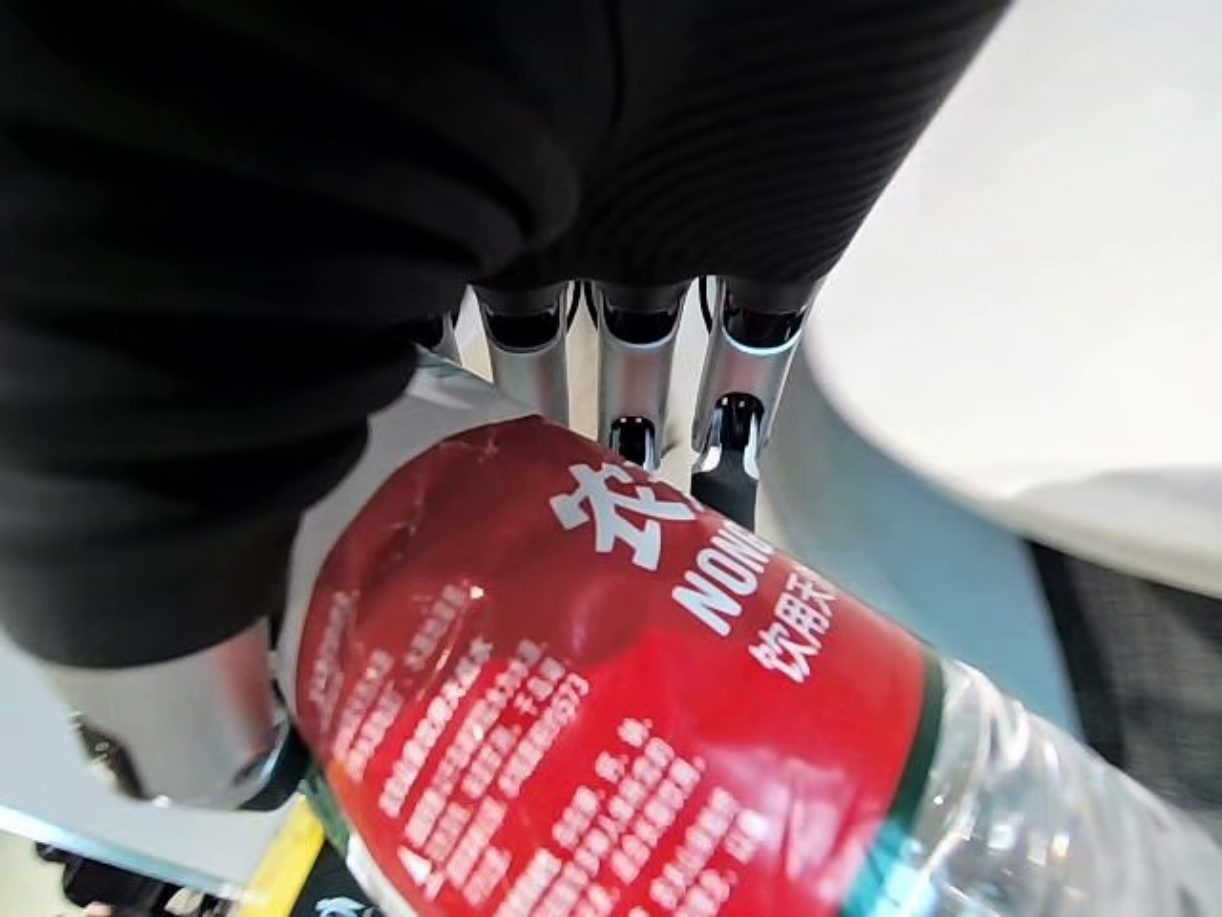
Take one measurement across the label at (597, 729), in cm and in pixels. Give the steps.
True size ≈ 7.7 cm
Edge pixels: (321, 572), (872, 886)
Size in the image = √((872 − 321)² + (886 − 572)²) = 634 px
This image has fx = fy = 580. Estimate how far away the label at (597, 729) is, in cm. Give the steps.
Depth = focal length × true size ÷ size in the image = 580 × 7.7 ÷ 634 = 7.0 cm
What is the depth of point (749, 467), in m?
0.140
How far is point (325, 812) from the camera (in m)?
0.076
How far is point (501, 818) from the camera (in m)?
0.067
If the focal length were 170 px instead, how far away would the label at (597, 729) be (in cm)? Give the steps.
Depth = focal length × true size ÷ size in the image = 170 × 7.7 ÷ 634 = 2.1 cm
